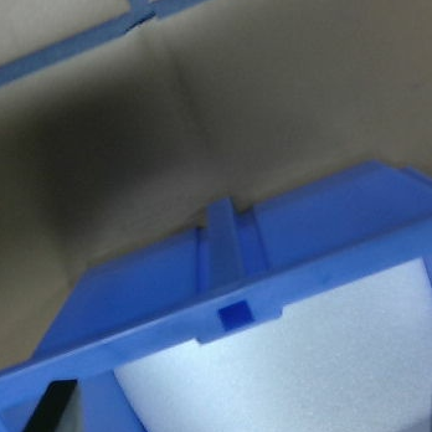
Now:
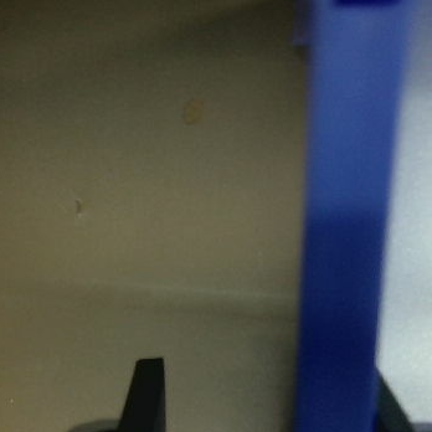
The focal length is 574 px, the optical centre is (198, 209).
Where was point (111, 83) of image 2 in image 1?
out of view
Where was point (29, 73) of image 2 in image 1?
out of view
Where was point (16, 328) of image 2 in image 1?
out of view
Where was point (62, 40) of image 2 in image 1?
out of view
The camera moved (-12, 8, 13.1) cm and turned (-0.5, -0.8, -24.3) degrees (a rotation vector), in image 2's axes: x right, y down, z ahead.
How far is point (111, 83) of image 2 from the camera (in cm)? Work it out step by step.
Same point in image 1: out of view, so can't triangulate
Estimated depth ≈ 21.7 cm
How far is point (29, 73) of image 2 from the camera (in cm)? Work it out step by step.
Same point in image 1: out of view, so can't triangulate
Estimated depth ≈ 22.0 cm
